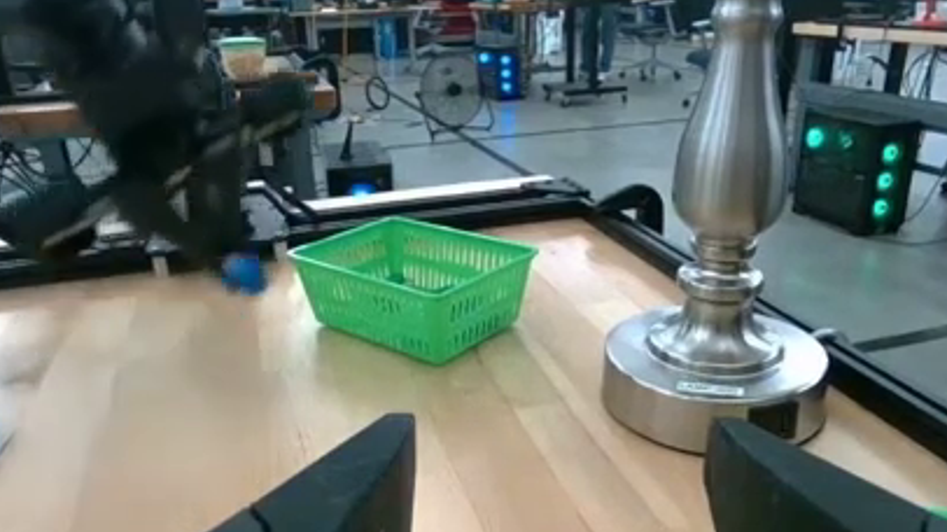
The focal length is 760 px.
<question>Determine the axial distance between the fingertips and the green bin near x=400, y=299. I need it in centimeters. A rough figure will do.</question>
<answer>37 centimetres.</answer>
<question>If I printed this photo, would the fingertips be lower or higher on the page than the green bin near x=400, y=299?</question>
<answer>Lower.</answer>
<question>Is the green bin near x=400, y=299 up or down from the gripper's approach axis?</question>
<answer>Down.</answer>
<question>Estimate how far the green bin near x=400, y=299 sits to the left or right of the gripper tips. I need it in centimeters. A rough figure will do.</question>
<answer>Left: 8 centimetres.</answer>
